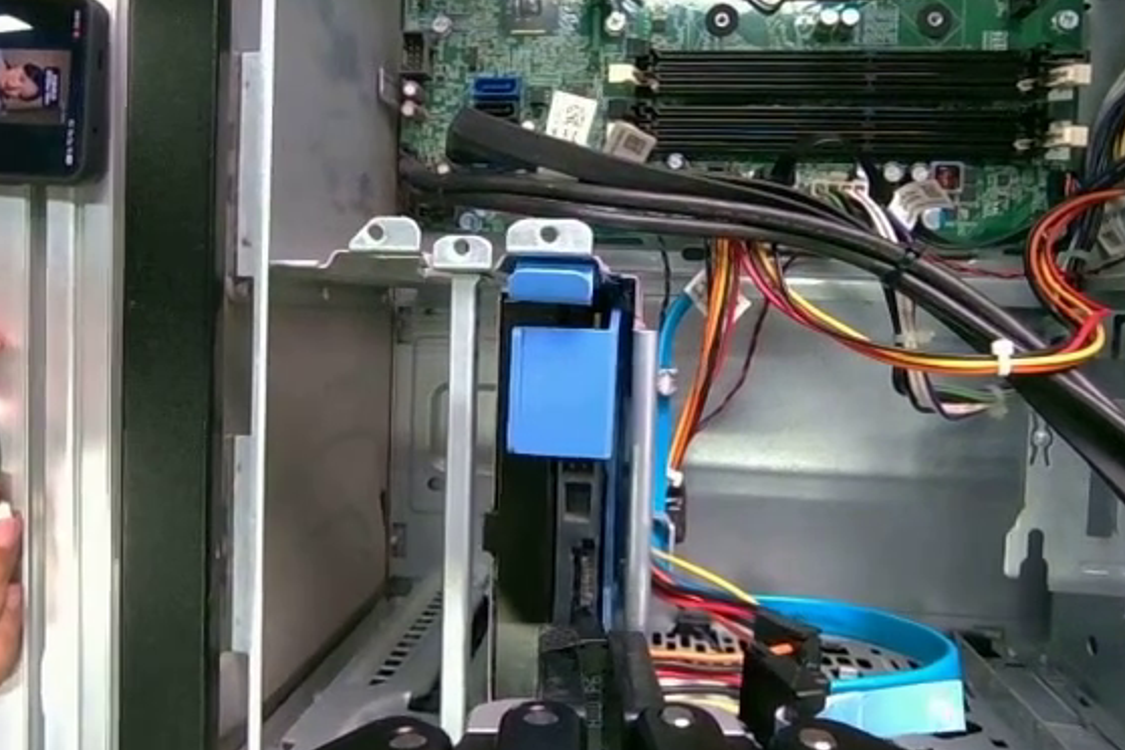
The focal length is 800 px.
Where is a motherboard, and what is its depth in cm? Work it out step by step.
Location: (682, 9)
Endpoints: (407, 33), (1084, 46)
Size in pixels = sqrt((1084 - 407)^2 + (46 - 33)^2) = 677 px
Real size ≈ 24.5 cm
Distance = focal length * real size / size in pixels = 800 * 24.5 / 677 = 29.0 cm
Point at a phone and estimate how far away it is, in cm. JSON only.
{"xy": [3, 65], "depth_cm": 33.7}
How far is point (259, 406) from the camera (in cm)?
16.1
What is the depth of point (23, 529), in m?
0.357
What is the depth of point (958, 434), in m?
0.305
